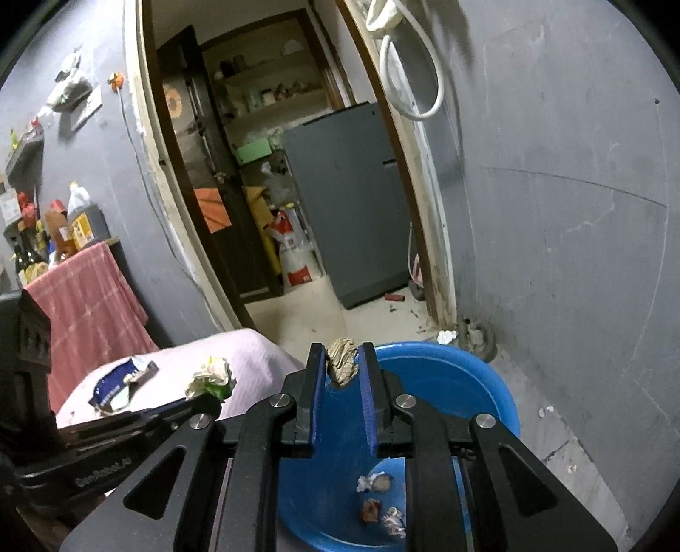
Q: Tell me the depth offset from the blue basin at x=489, y=382 to the surface at x=119, y=229. A rough figure will do.
A: Roughly 368 mm.
Q: What's the depth to the brown paper wad at x=342, y=359? A rough figure will do.
A: Roughly 116 mm.
Q: Distance from the blue basin at x=489, y=382 to the brown paper wad at x=342, y=359? A rough figure will do.
A: Roughly 209 mm.
Q: Distance from the surface at x=157, y=163 to the surface at x=119, y=229? A rough figure will do.
A: Roughly 247 mm.
Q: Which would the camera see as farther away: the surface at x=181, y=339 or the surface at x=372, y=74?
A: The surface at x=181, y=339.
